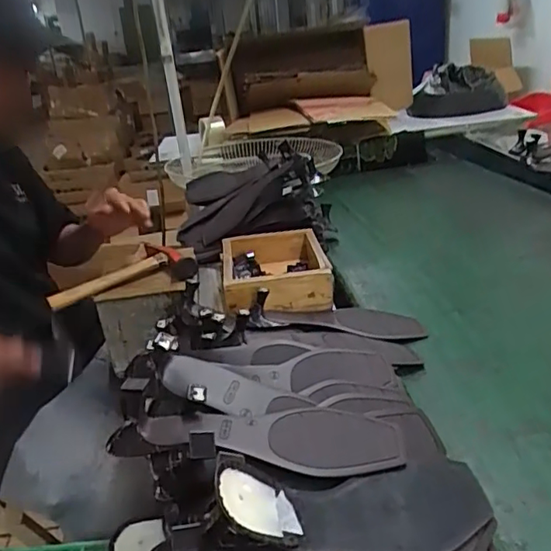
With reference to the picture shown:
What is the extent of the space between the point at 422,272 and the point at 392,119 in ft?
3.17

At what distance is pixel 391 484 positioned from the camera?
439mm

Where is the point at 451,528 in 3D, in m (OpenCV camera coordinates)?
(0.132, 0.190, 0.421)

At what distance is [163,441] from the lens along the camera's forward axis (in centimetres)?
44.1

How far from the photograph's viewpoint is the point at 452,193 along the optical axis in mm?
1289

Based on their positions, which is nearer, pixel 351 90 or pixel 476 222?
pixel 476 222

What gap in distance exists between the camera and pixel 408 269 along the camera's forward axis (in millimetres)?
912

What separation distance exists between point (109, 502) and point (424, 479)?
510 mm

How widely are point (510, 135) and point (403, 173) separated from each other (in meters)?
0.50

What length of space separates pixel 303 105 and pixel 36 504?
1.49 m

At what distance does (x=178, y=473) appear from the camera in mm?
434

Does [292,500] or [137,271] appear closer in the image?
[292,500]

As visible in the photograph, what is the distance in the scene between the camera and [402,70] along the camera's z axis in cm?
203.6

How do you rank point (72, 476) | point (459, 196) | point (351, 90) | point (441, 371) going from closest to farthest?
point (441, 371) < point (72, 476) < point (459, 196) < point (351, 90)

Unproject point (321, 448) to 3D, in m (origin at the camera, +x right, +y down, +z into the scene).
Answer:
(0.037, 0.138, 0.447)

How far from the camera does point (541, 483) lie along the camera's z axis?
0.51 m

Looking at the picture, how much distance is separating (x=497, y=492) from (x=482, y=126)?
1538 mm

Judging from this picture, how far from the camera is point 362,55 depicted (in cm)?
207.0

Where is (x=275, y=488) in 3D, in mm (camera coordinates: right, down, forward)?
(0, 147, 387)

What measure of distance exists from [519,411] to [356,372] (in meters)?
0.18

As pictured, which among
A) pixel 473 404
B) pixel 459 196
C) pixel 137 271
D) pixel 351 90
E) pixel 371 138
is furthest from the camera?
pixel 351 90

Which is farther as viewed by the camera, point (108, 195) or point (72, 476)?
point (108, 195)

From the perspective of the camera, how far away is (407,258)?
3.198 ft
